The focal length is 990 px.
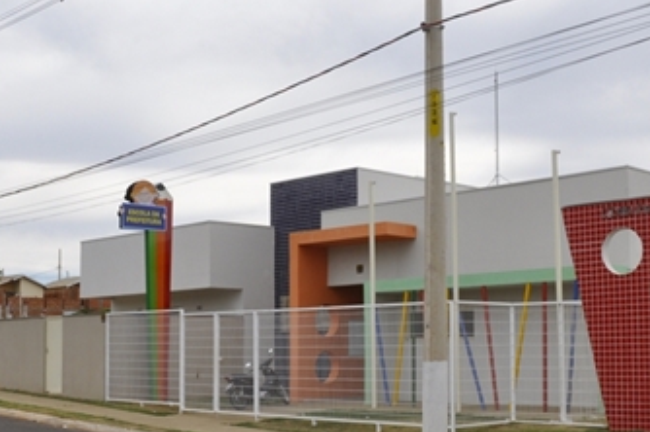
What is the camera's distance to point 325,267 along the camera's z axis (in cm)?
2692

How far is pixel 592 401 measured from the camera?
1705 cm

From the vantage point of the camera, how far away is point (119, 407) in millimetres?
23534

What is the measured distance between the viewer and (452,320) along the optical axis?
15367 mm

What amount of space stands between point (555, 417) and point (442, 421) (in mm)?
4114

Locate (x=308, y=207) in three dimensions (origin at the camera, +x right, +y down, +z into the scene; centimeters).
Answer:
(-50, -26, 3103)

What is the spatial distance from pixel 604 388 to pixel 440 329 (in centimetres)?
325

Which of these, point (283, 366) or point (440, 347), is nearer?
point (440, 347)

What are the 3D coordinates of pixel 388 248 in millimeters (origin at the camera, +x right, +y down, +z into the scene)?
(1593, 809, 24867)

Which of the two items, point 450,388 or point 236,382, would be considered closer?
point 450,388

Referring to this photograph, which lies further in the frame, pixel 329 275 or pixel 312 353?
pixel 329 275

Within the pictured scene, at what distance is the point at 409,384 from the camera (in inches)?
769

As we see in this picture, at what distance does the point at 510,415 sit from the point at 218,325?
692 cm

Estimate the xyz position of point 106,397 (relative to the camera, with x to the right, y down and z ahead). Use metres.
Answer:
(-5.48, 4.58, 25.08)

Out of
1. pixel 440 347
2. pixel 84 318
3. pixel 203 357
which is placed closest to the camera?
pixel 440 347

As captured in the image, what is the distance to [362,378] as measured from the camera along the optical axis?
17.5m

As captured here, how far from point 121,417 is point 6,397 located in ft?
21.4

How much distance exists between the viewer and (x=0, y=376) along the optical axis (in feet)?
98.4

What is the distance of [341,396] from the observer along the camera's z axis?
17878 mm

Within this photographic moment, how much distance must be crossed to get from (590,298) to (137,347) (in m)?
12.6

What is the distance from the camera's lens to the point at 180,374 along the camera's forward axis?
22003 millimetres

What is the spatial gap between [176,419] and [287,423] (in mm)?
3019

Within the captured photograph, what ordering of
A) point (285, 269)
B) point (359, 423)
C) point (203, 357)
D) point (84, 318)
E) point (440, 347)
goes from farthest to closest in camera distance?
point (285, 269) > point (84, 318) > point (203, 357) > point (359, 423) > point (440, 347)
